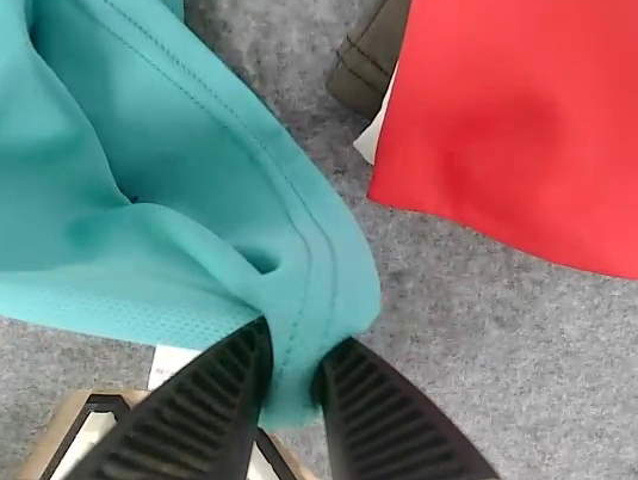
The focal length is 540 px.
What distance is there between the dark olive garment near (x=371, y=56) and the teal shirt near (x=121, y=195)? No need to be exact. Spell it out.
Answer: Nine centimetres
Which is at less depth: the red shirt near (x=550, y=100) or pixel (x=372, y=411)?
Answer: Pixel (x=372, y=411)
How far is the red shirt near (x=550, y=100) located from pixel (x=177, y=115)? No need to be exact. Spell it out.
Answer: Eleven centimetres
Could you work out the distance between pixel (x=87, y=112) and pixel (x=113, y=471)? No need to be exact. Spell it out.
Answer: Thirteen centimetres
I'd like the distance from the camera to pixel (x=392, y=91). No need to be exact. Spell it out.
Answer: Sixteen centimetres
